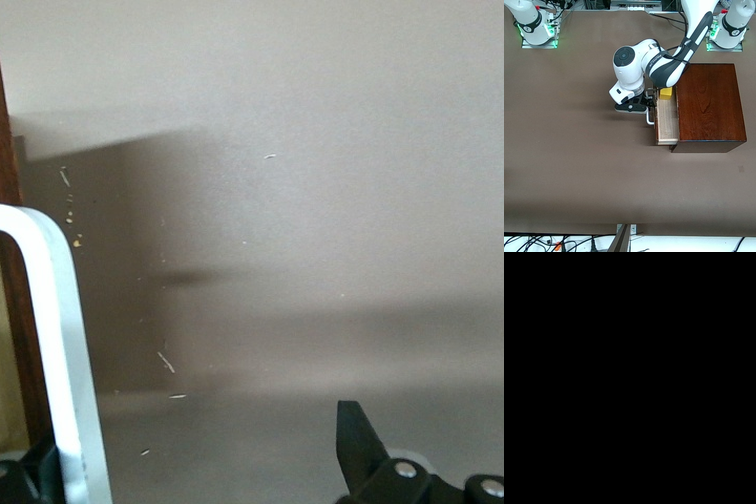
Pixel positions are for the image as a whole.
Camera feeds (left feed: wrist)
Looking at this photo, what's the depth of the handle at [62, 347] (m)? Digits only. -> 0.114
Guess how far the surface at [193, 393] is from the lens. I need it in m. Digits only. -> 0.268
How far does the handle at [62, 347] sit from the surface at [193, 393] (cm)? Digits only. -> 16.8
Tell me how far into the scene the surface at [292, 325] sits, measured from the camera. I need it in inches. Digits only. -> 10.1
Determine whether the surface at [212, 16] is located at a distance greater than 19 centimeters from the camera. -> yes
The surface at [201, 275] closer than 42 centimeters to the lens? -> yes
